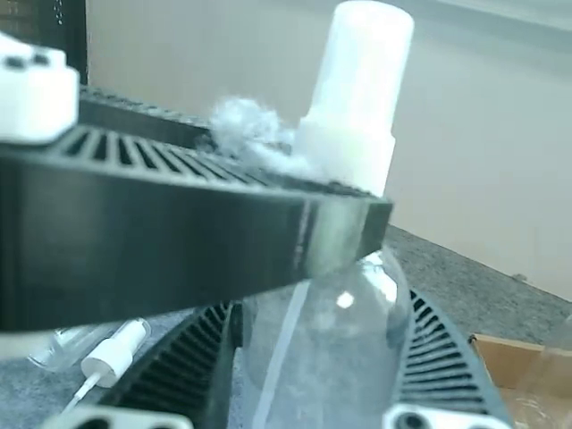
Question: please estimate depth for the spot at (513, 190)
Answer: Somewhere near 41.2 cm.

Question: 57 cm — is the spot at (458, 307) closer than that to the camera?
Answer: yes

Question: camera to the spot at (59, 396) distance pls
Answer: That's 22.4 cm.

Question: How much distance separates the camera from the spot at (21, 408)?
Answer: 21.3 cm, roughly.

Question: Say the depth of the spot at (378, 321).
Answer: Somewhere near 10.1 cm.

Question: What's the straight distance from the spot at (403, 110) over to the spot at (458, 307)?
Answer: I get 21.4 cm.

